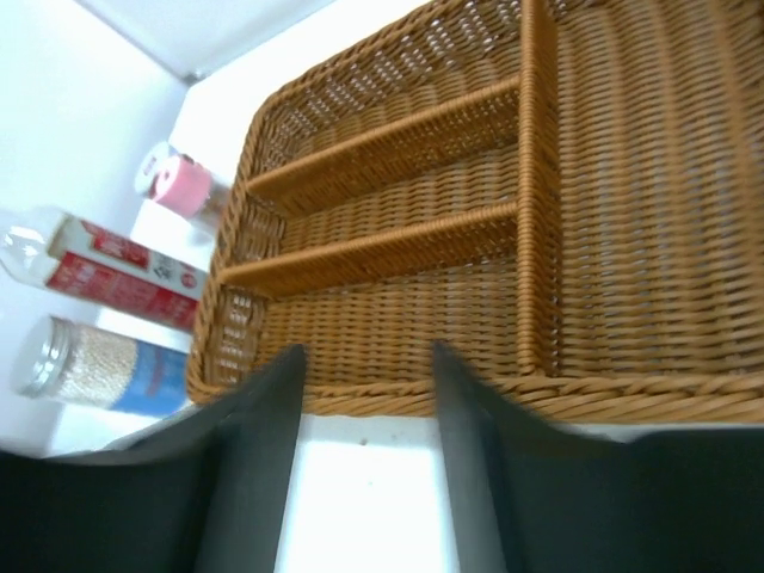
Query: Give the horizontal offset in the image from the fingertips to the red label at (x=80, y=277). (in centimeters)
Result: left: 23.3
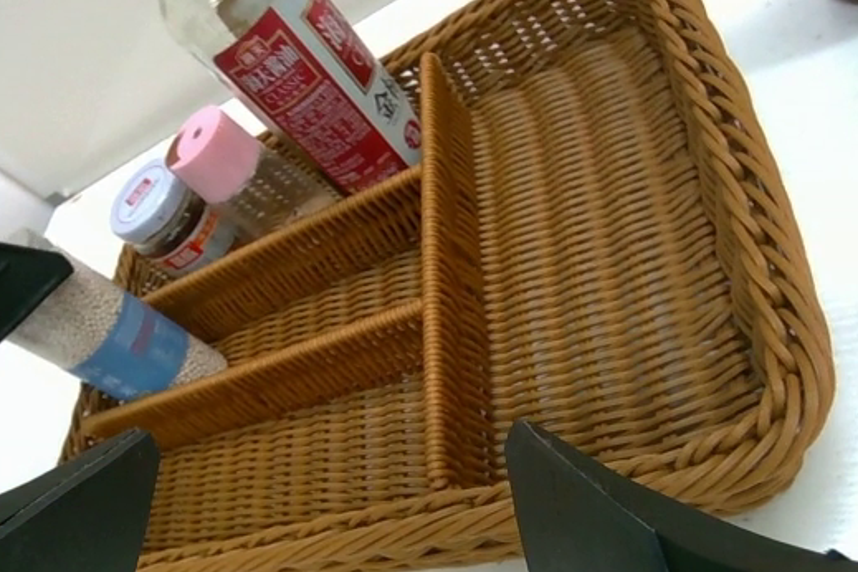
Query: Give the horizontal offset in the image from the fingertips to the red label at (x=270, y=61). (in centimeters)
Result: left: 2.9
